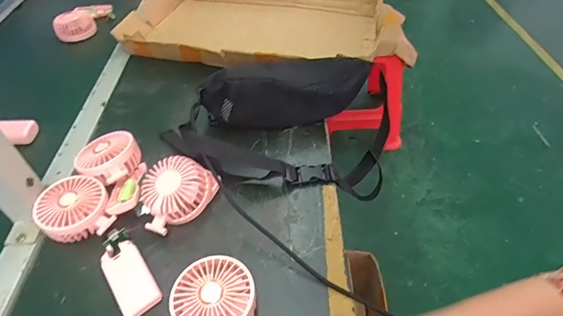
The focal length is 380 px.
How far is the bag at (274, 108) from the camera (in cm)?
59.7
